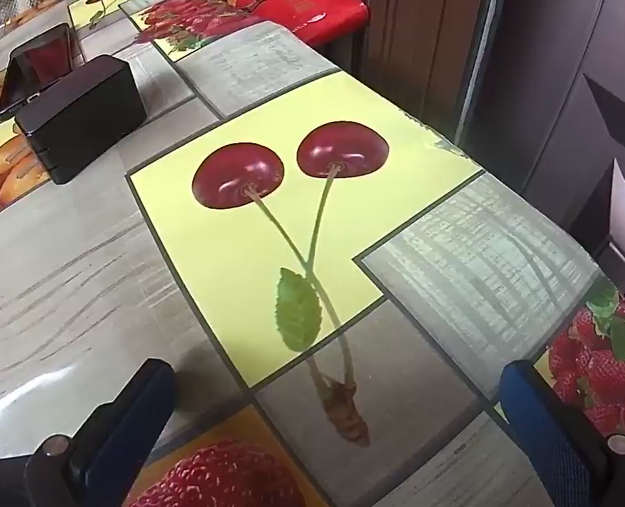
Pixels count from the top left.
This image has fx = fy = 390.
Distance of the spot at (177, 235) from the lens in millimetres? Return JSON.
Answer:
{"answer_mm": 143}
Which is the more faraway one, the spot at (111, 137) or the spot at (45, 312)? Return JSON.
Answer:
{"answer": "spot at (111, 137)"}
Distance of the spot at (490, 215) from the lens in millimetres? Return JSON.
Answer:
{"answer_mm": 139}
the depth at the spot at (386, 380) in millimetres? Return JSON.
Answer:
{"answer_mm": 109}
